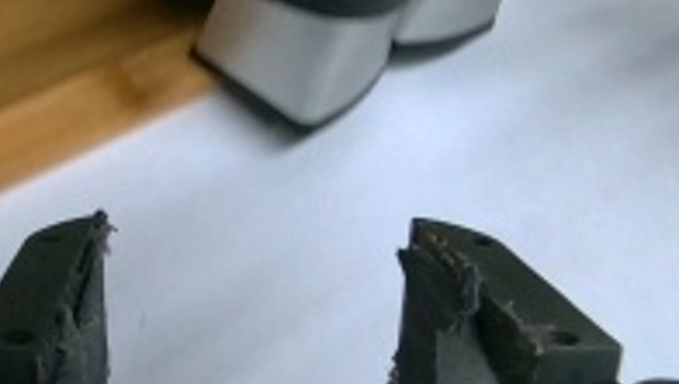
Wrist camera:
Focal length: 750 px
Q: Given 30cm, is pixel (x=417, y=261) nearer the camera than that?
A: yes
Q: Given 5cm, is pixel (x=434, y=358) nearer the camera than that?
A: no
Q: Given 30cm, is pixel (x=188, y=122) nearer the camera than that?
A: yes
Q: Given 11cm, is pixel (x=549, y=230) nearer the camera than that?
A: no
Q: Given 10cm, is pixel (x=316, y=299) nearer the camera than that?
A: no
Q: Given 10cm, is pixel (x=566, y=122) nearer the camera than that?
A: no
